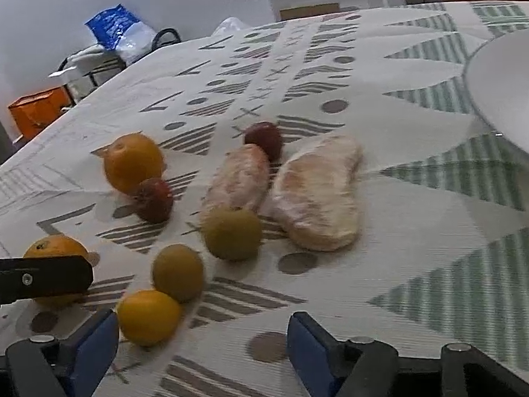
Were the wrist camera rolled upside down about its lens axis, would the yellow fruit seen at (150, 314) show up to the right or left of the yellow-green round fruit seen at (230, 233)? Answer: Right
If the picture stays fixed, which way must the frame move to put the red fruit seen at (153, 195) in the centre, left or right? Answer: Left
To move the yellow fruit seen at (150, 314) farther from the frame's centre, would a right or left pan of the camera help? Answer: Right
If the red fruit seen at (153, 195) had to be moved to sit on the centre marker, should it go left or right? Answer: Right
